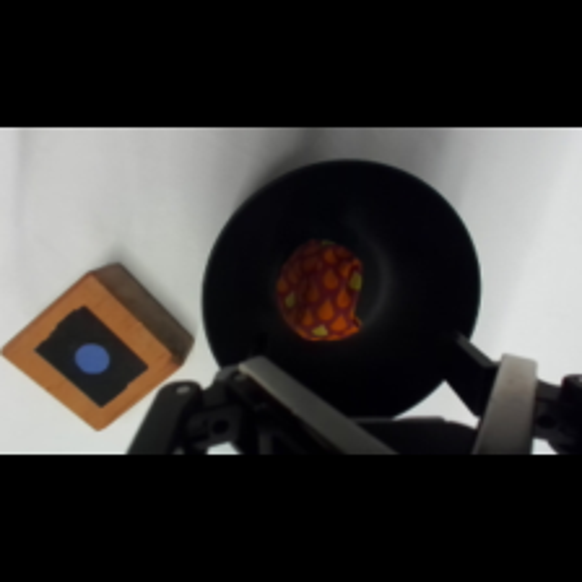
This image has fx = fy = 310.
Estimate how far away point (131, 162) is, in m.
0.22
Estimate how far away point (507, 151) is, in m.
0.24
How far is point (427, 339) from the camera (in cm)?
22.9
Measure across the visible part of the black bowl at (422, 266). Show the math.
Physical size ≈ 17.0 cm
Edge pixels: (223, 233), (471, 331)
Size in the image = √((471 - 223)² + (331 - 233)²) = 267 px
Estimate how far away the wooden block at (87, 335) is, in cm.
20.5
